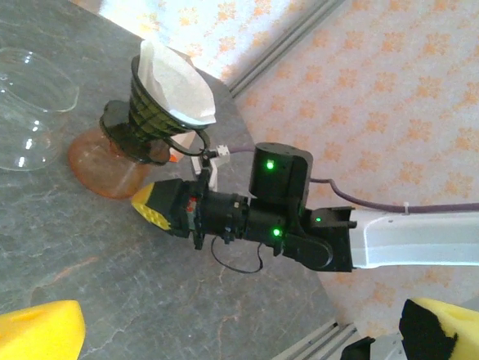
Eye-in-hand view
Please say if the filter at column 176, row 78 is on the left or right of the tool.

Left.

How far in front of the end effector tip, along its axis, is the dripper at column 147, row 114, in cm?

27 centimeters.

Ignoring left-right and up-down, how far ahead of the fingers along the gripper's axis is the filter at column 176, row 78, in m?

0.29 meters.

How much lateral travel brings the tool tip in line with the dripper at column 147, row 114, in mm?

99 millimeters left.

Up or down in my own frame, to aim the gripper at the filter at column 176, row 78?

Up.

